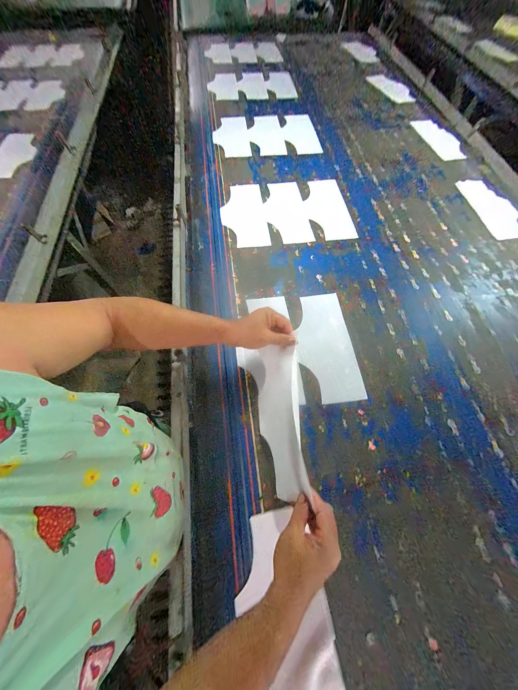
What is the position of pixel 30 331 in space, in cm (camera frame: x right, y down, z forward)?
(-28.4, -1.7, 27.2)

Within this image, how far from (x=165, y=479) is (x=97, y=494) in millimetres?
128

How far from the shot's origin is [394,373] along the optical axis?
1.833 feet

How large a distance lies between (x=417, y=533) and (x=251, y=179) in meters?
1.157

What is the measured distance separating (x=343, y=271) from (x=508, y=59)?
7.763 feet

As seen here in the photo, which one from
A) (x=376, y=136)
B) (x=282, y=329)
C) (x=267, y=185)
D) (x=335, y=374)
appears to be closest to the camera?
(x=282, y=329)

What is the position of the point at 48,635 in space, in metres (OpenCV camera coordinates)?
(-0.164, 0.226, 0.171)

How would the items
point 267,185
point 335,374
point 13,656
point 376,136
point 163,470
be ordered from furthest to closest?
point 376,136, point 267,185, point 335,374, point 163,470, point 13,656

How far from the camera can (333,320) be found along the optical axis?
0.600 meters

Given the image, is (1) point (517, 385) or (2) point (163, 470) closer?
(2) point (163, 470)

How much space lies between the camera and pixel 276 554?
1.030 ft

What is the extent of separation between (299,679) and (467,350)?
2.504 ft

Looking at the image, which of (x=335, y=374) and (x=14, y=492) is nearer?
(x=14, y=492)

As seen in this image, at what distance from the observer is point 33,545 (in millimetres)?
181

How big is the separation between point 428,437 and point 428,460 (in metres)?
0.047

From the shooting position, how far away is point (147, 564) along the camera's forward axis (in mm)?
284

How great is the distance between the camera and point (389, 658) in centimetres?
36.2

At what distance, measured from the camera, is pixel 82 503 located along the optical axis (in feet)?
0.745

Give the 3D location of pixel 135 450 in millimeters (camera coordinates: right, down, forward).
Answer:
(-173, 149, 308)

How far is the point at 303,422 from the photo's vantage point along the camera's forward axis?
505 millimetres

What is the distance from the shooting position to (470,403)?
1.744 feet

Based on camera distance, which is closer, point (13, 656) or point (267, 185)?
point (13, 656)

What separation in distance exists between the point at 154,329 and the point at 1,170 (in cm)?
140.1
